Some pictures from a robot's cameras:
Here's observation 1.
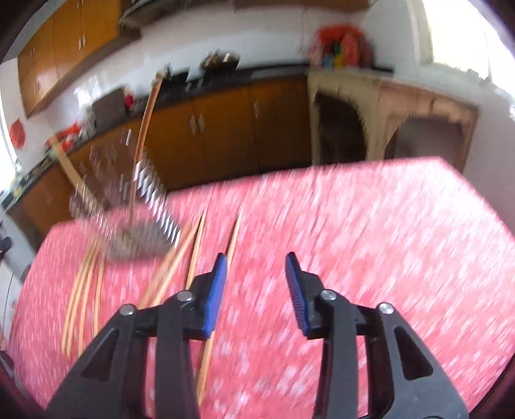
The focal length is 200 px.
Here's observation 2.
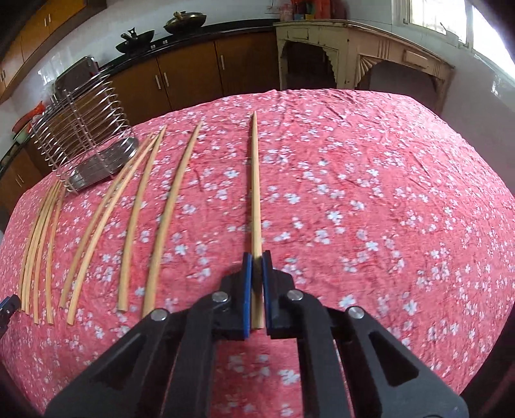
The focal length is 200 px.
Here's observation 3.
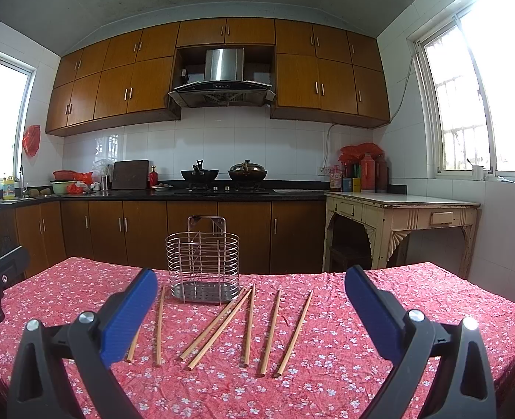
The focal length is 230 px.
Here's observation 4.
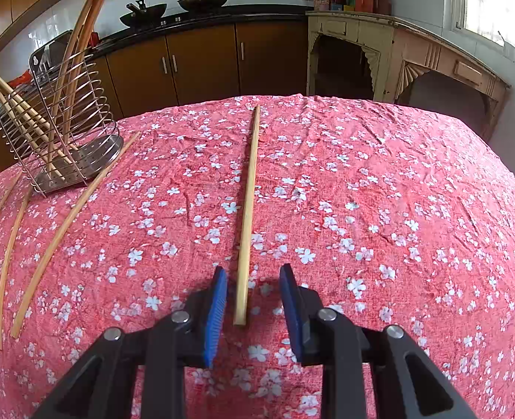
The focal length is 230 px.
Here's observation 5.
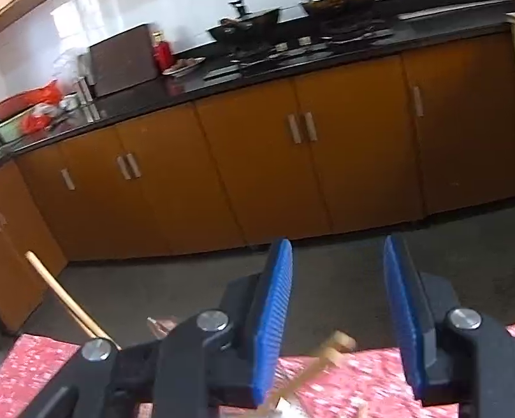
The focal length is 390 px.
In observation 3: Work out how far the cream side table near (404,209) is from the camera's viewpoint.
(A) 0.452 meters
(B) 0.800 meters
B
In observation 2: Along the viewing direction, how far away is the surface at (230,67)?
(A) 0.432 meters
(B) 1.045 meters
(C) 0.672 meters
B
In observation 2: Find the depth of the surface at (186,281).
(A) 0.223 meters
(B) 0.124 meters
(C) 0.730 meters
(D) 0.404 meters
B
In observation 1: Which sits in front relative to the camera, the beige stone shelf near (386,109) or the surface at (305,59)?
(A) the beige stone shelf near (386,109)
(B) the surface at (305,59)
A
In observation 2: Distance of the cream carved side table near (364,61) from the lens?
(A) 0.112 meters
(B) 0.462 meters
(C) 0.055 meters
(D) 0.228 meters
B
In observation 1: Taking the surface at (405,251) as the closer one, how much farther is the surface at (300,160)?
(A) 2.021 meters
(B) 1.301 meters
B
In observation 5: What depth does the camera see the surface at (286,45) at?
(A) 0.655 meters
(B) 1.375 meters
B
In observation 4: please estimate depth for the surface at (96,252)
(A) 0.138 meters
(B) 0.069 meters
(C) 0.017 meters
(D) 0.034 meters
A
